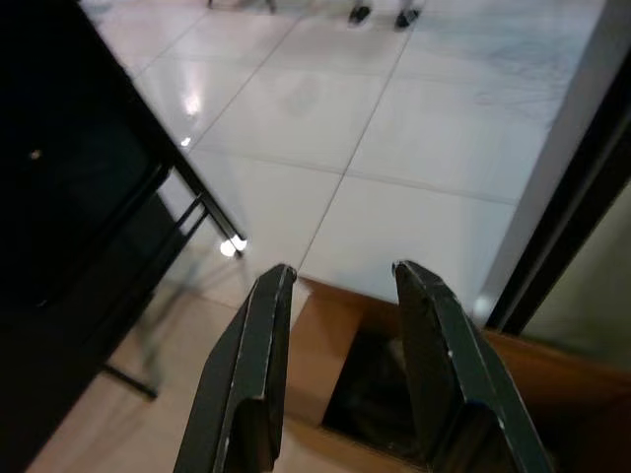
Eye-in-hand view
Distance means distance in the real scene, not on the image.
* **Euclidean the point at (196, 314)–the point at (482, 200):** 75.6 centimetres
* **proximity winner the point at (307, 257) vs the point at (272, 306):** The point at (272, 306)
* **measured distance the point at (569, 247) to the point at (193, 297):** 79.3 centimetres
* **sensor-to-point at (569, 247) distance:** 42.8 centimetres
